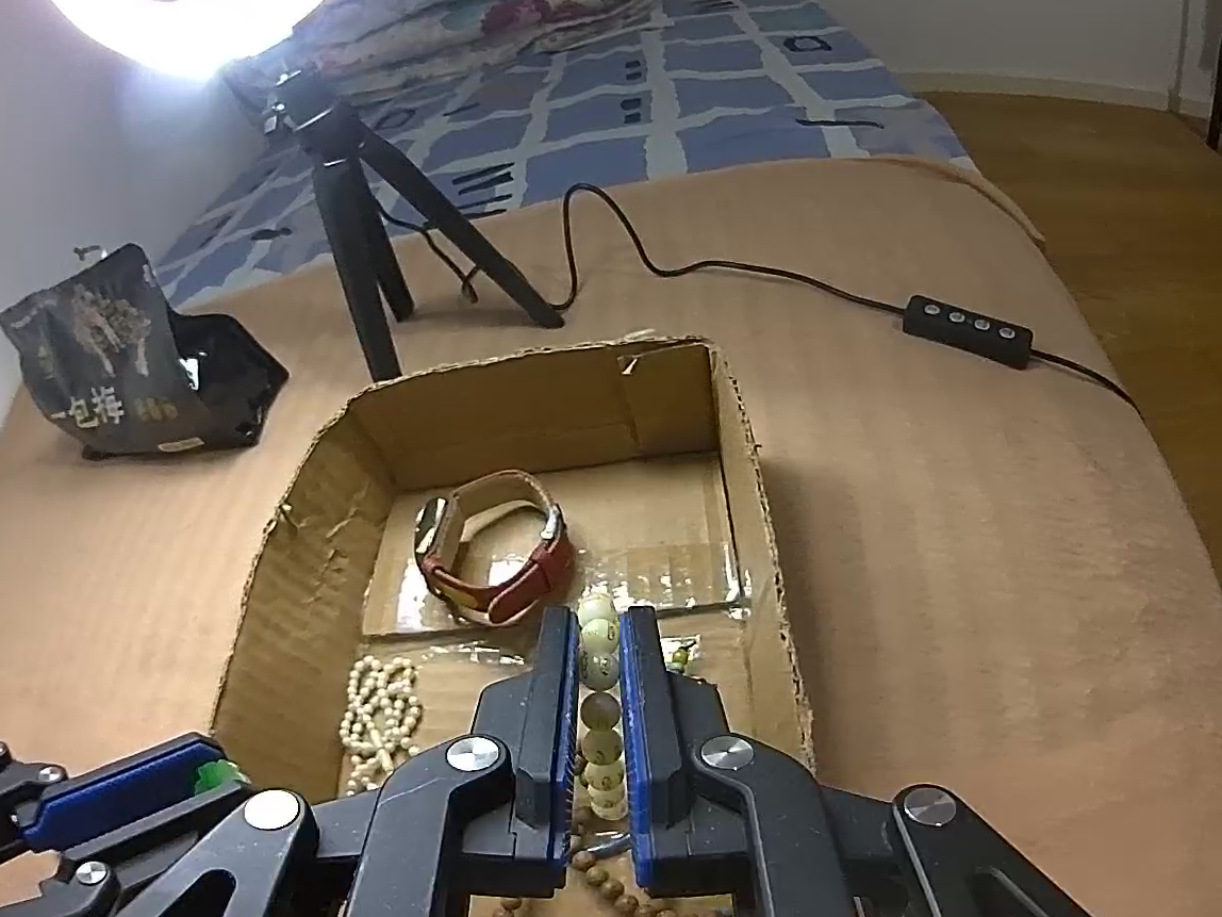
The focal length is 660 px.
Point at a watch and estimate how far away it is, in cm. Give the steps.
Pixel: (442, 520)
Edges: (426, 581), (563, 520)
Span in the image = √((563 - 426)² + (581 - 520)²) = 150 px
Actual span ≈ 5.5 cm
Distance = focal length · actual span / span in the image = 660 · 5.5 / 150 = 24.2 cm
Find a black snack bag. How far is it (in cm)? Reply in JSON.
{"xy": [129, 376], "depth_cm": 34.6}
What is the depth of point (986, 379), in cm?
26.9
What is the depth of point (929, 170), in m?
0.404
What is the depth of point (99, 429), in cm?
38.2
